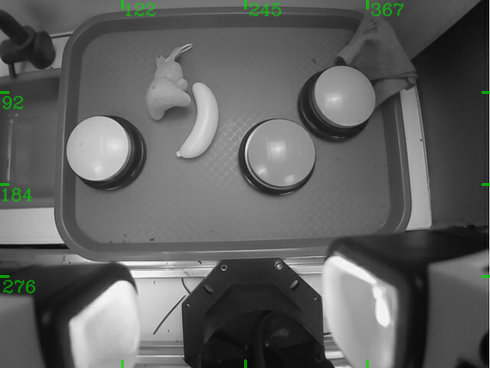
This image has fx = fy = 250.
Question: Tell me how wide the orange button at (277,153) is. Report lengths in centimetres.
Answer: 8.1 centimetres

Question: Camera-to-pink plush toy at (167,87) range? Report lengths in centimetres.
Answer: 26.7 centimetres

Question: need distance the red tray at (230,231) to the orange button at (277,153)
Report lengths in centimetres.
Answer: 10.1 centimetres

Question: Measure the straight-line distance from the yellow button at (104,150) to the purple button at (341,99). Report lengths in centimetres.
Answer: 25.7 centimetres

